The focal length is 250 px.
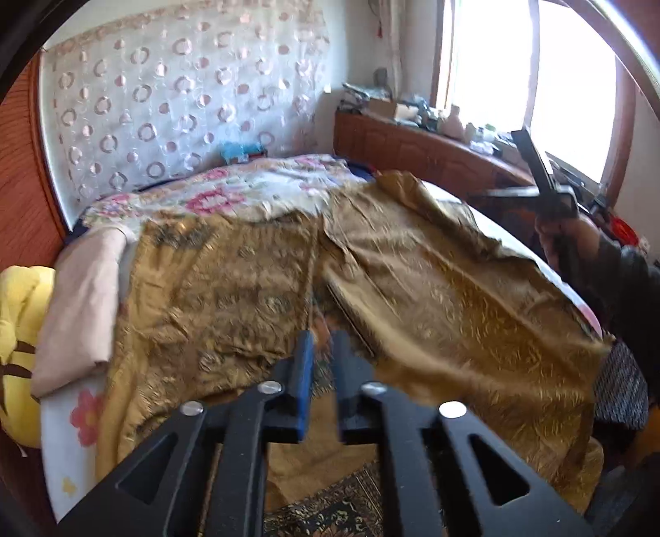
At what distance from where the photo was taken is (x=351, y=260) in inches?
10.84

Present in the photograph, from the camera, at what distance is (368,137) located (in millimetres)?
1789

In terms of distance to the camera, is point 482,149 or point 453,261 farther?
point 482,149

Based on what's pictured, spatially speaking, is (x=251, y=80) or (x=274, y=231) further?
(x=251, y=80)

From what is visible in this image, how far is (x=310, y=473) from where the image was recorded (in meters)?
0.13

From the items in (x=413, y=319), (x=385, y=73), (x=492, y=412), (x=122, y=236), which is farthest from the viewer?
(x=385, y=73)

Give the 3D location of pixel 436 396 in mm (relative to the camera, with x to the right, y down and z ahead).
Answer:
(86, 91, 165)

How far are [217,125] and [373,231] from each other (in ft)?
6.34

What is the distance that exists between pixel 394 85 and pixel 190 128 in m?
1.70

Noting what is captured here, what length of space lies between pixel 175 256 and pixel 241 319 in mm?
127

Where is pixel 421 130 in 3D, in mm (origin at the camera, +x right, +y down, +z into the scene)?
(681, -1010, 1455)

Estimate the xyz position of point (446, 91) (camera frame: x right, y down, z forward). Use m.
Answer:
(0.998, -1.493, 1.466)

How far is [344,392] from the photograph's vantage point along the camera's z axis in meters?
0.08

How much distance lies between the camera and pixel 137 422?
12.7cm

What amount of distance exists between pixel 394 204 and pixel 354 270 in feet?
0.60

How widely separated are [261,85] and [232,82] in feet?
0.79

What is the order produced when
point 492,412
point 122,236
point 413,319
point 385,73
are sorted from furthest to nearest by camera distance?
point 385,73 → point 122,236 → point 413,319 → point 492,412

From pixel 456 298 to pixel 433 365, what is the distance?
96 mm

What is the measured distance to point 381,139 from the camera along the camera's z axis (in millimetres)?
1683

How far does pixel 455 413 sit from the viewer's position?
0.219 ft

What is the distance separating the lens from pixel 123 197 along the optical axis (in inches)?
38.02

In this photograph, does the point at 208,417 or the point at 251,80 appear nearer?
the point at 208,417

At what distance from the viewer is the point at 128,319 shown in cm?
18.4
